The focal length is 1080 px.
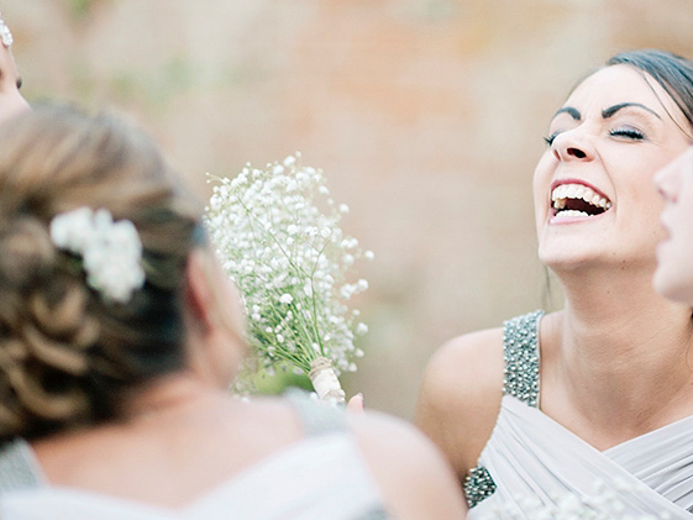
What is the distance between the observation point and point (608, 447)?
287cm

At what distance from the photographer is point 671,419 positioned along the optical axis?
111 inches

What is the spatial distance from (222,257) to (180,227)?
929 millimetres

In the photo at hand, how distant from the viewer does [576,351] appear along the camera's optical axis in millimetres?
2941

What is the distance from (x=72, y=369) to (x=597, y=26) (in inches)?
173

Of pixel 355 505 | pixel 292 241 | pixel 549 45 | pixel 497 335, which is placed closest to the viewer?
pixel 355 505

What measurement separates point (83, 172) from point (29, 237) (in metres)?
0.12

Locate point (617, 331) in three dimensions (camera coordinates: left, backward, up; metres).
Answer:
(-0.72, -2.83, -0.19)

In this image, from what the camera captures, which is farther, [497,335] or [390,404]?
[390,404]

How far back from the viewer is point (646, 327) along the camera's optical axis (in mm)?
2843

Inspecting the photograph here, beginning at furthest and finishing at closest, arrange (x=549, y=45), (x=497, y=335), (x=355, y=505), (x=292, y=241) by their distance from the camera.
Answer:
(x=549, y=45)
(x=497, y=335)
(x=292, y=241)
(x=355, y=505)

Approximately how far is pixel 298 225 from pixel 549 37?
10.5 ft

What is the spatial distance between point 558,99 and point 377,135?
94 centimetres

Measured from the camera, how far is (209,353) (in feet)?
5.58

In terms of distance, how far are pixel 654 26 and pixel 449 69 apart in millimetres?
1085

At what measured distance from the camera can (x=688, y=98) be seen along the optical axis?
284 centimetres

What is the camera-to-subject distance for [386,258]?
5.38m

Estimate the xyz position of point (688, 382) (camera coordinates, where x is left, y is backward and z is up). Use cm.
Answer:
(-92, -288, -33)

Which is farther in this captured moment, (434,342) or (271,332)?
(434,342)

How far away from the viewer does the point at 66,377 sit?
1550 millimetres

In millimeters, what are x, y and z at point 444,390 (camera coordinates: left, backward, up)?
(-284, -3135, -379)

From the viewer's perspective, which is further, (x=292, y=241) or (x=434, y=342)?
(x=434, y=342)

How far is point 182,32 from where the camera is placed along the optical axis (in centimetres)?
543
